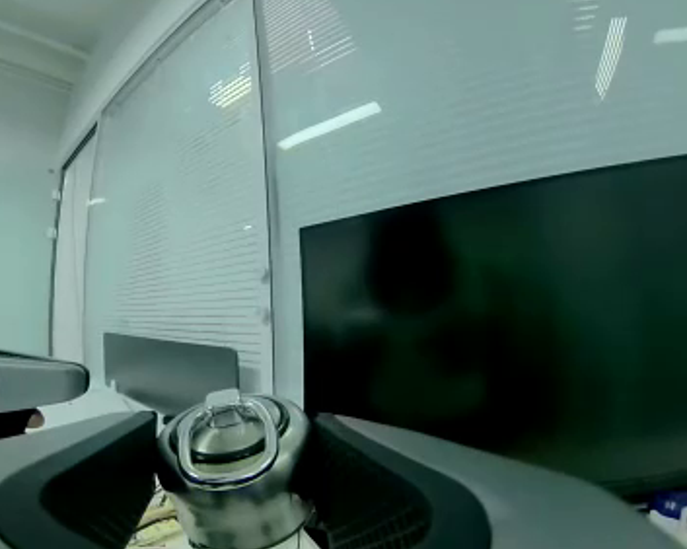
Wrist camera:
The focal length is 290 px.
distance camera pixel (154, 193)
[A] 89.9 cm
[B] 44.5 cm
A
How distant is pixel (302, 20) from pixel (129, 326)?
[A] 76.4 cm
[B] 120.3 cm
B
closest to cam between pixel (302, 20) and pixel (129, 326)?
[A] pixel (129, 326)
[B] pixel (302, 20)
B
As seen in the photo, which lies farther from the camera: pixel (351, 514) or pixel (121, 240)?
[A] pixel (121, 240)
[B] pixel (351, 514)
A
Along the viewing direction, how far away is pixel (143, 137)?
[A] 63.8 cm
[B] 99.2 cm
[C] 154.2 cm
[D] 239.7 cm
B
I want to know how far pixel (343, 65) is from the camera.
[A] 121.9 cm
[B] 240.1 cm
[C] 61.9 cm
C
